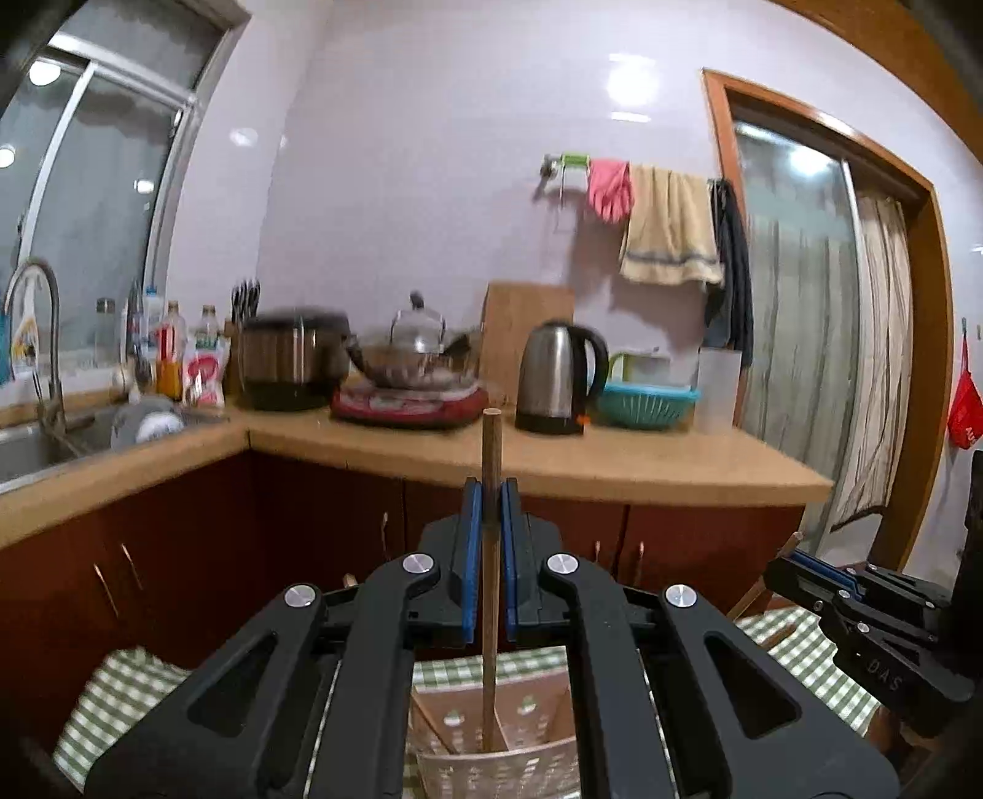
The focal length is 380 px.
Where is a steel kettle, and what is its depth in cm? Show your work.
Location: (554, 395)
Edges: (519, 371), (604, 385)
Apparent span = √((604 - 519)² + (385 - 371)²) = 86 px
Physical span ≈ 17.7 cm
Depth = focal length × physical span / apparent span = 380 × 17.7 / 86 = 78.2 cm
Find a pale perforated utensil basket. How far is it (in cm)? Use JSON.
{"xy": [534, 711], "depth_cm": 22.4}
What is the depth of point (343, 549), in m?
0.644
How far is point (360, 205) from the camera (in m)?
1.125
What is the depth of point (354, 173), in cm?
111.4
